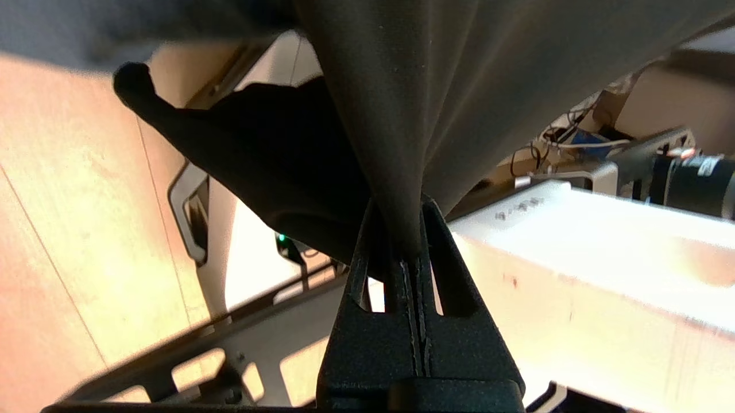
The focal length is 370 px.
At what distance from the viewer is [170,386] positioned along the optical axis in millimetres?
237

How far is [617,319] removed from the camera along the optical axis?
0.236m

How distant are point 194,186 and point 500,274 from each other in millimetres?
425

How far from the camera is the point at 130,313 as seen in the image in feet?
2.681

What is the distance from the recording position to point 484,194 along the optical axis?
40.2 centimetres

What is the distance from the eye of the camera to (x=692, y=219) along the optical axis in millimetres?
290

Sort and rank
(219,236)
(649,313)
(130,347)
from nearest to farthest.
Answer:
1. (649,313)
2. (219,236)
3. (130,347)

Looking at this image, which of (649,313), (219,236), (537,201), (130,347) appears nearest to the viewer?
(649,313)

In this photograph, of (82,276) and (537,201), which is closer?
(537,201)

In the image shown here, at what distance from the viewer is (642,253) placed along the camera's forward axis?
26.7cm

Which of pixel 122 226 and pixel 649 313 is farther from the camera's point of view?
pixel 122 226

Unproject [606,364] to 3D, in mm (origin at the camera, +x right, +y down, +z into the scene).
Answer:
(163, 104, 251)

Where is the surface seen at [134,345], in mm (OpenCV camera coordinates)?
(-535, 308, 856)

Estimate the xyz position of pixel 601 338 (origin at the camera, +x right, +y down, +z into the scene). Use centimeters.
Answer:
(15.8, 8.5, 24.8)

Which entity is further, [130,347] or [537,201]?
[130,347]

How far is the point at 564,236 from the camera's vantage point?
303mm

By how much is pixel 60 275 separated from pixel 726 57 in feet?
5.460

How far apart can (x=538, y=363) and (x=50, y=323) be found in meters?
0.892

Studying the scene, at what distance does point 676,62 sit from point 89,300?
1643mm

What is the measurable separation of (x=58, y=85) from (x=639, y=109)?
1493 mm

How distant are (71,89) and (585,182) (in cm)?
76.6

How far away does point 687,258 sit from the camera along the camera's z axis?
262 mm

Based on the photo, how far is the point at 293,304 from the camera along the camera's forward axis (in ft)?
0.894
